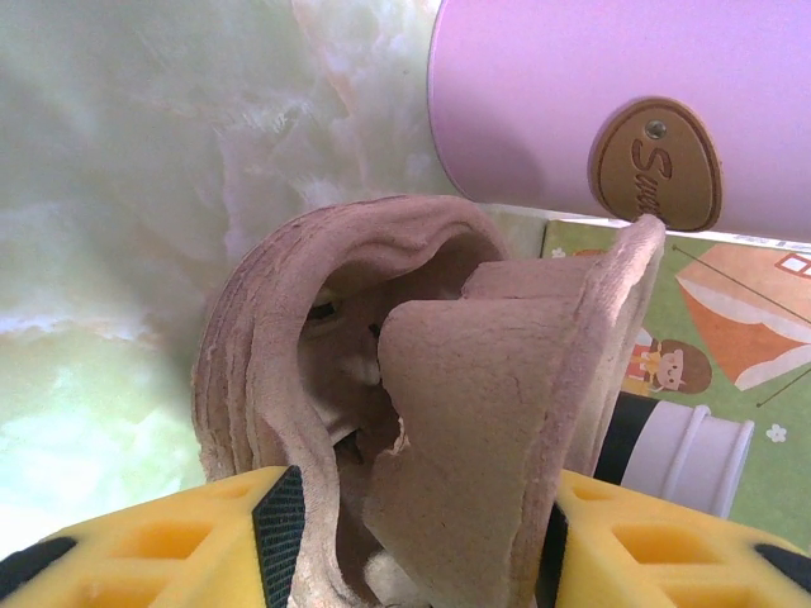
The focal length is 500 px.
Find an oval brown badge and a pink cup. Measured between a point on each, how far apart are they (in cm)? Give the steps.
Oval brown badge: pixel (655, 166), depth ≈ 15.5 cm
Pink cup: pixel (608, 89), depth ≈ 15.2 cm
Gap across the image ≈ 2.8 cm
Depth gap = 15.5 − 15.2 = 0.3 cm
Distance = √(gap across the image² + depth gap²) = √(2.8² + 0.3²) = 2.8 cm
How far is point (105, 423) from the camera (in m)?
0.129
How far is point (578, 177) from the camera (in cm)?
17.5
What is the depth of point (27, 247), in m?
0.108
